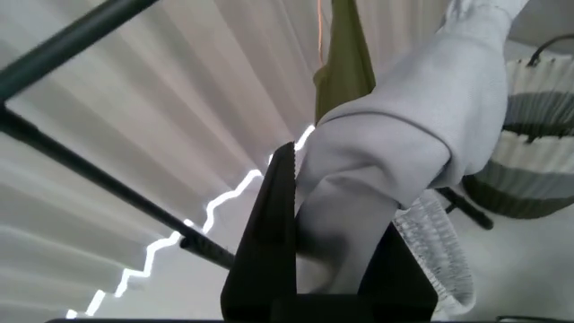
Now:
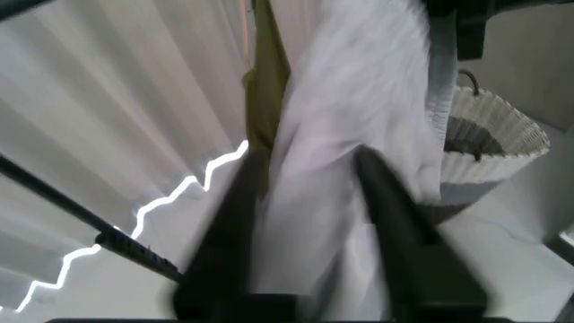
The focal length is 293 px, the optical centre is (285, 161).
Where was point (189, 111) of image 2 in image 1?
[251, 106]
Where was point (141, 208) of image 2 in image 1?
[210, 202]
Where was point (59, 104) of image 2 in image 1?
[135, 110]
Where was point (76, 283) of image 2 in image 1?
[159, 272]
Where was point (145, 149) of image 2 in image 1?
[211, 146]
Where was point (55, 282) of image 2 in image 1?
[142, 270]
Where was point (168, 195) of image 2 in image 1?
[234, 189]
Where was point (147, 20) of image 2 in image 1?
[208, 19]
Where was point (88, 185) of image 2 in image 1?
[163, 183]
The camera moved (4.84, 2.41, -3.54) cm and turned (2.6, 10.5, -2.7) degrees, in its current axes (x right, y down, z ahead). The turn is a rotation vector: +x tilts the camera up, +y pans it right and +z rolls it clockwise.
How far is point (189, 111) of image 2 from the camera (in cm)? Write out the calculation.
Match in image 1: (251, 106)
Lens distortion: small
With the camera's turn undone = (251, 106) rotated by (-2.6, -10.5, 2.7) degrees = (198, 115)
Disparity in x = 198 − 189 = 9 px, too small to triangulate
Estimated depth ≈ 130.4 cm
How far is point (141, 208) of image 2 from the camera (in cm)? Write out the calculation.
Match in image 1: (210, 202)
Lens distortion: small
With the camera's turn undone = (210, 202) rotated by (-2.6, -10.5, 2.7) degrees = (146, 214)
Disparity in y = 214 − 208 = 6 px, too small to triangulate
Estimated depth ≈ 149.8 cm
